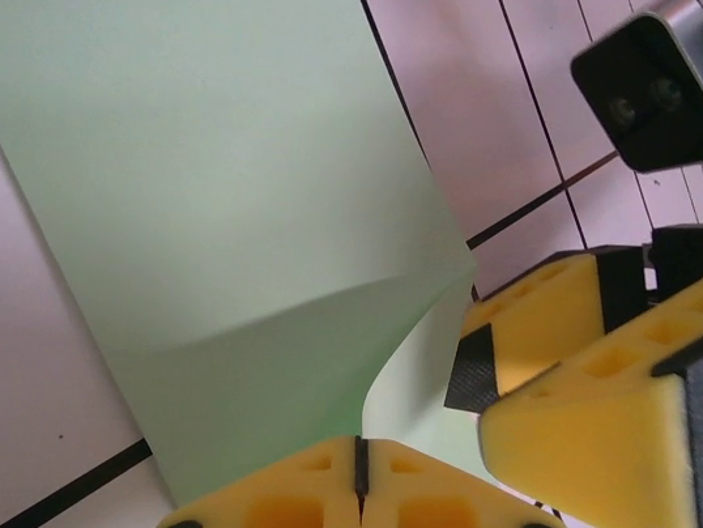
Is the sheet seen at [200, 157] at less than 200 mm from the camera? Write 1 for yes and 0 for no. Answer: 1
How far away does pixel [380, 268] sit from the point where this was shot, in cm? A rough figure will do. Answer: Approximately 16 cm.
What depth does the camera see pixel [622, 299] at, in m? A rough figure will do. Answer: 0.16 m, roughly.
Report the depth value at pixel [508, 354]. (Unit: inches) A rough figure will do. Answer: I'd estimate 6 in.
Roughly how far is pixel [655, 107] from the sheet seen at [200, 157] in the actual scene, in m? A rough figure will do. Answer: Around 0.12 m, point to point.
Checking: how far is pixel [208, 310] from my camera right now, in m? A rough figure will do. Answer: The depth is 0.12 m.
